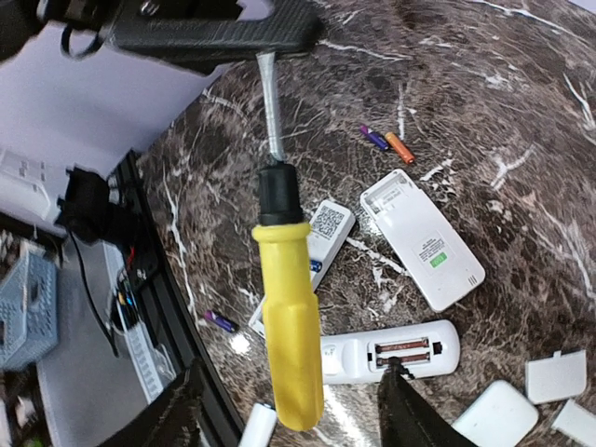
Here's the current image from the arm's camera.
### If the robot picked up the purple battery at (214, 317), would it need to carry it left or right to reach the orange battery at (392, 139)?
right

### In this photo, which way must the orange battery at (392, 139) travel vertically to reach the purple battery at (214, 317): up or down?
down

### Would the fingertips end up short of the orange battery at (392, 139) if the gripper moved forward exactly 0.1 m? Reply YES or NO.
YES.

